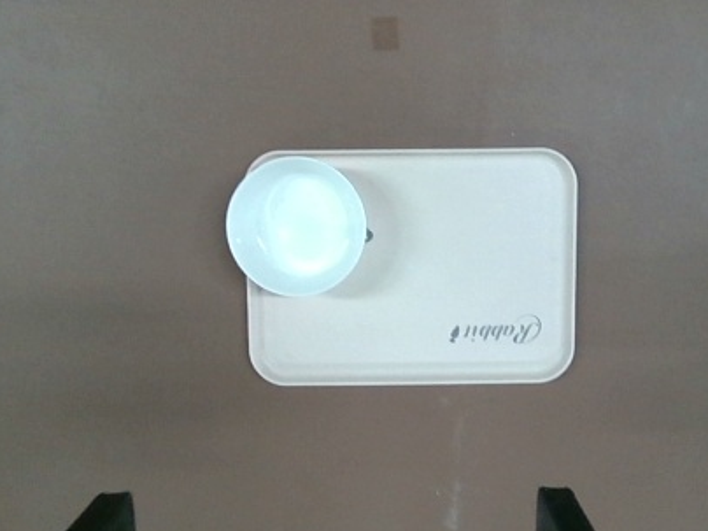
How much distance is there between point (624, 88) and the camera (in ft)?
1.990

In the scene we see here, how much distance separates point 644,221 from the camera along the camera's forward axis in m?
0.622

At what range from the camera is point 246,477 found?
665 mm

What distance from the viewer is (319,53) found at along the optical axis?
2.011 feet

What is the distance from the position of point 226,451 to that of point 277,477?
55 mm

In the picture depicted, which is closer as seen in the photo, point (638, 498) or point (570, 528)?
point (570, 528)

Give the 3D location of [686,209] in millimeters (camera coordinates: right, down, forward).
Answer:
(310, -52, 619)

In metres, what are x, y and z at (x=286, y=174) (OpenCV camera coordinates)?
(-0.058, -0.080, 0.593)

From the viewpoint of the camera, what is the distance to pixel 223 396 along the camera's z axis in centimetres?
65.7

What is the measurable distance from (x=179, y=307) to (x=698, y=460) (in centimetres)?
52.0

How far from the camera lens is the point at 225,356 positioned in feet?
2.138

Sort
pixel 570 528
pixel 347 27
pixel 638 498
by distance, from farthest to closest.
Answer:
pixel 638 498 → pixel 347 27 → pixel 570 528

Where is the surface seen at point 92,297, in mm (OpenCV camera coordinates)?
(-246, 29, 649)

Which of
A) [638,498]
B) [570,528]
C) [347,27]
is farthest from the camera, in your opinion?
[638,498]

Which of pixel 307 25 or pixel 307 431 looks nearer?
pixel 307 25

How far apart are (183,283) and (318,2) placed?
11.27 inches

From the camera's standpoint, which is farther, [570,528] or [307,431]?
[307,431]

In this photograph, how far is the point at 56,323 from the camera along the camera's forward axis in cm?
65.4

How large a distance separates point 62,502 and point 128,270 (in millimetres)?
239

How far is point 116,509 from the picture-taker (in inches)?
5.70

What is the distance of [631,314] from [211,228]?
1.324 feet

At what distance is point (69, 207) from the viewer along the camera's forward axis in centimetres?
63.9

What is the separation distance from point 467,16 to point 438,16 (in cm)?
2.5
